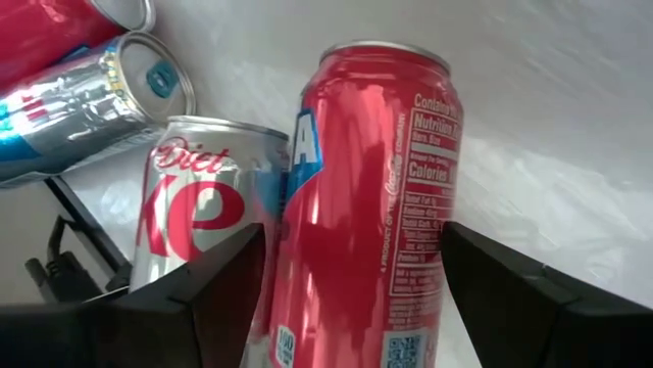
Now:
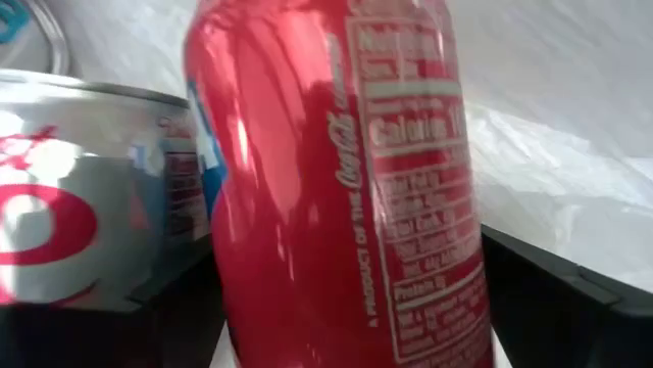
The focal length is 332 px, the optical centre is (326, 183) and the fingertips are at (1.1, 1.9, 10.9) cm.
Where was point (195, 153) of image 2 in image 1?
[293, 168]
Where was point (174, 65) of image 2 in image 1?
[269, 110]
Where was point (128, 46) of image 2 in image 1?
[235, 96]
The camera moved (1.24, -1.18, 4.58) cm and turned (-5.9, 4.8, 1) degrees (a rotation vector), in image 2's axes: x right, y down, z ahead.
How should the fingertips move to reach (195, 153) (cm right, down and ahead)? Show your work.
In image 1: (293, 168)
Lens distortion: small
Without the rotation = (293, 168) rotated by (5.9, -4.8, -1) degrees = (264, 134)
Disparity in x = 264 − 195 = 69 px
Pixels from centre = 264 − 326 = -62 px
Depth = (focal length × move right − pixels from centre × move ahead) ÷ disparity = (332 × 1.24 − (-62) × 4.58) ÷ 69 = (411.68 − (-283.96)) ÷ 69 = 695.64 ÷ 69 = 10.1 cm
Right of the camera = (x − centre x) × depth ÷ focal length = (195 − 326) × 10.1 ÷ 332 = -4.0 cm
Down from the camera = (y − centre y) × depth ÷ focal length = (153 − 183) × 10.1 ÷ 332 = -0.9 cm
Offset = (right, down, depth) − fingertips = (-4.0, -0.9, 10.1) − (1.1, 1.9, 10.9) = (-5.1, -2.8, -0.8) cm
Between the fingers? no
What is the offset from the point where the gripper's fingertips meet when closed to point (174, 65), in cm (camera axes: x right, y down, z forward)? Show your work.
In image 1: (269, 110)
Lens distortion: small
Without the rotation = (269, 110) rotated by (5.9, -4.8, -1) degrees = (236, 73)
Disparity in x = 236 − 174 = 62 px
Pixels from centre = 236 − 326 = -90 px
Depth = (focal length × move right − pixels from centre × move ahead) ÷ disparity = (332 × 1.24 − (-90) × 4.58) ÷ 62 = (411.68 − (-412.2)) ÷ 62 = 823.88 ÷ 62 = 13.3 cm
Right of the camera = (x − centre x) × depth ÷ focal length = (174 − 326) × 13.3 ÷ 332 = -6.1 cm
Down from the camera = (y − centre y) × depth ÷ focal length = (65 − 183) × 13.3 ÷ 332 = -4.7 cm
Offset = (right, down, depth) − fingertips = (-6.1, -4.7, 13.3) − (1.1, 1.9, 10.9) = (-7.2, -6.6, 2.4) cm
Between the fingers? no
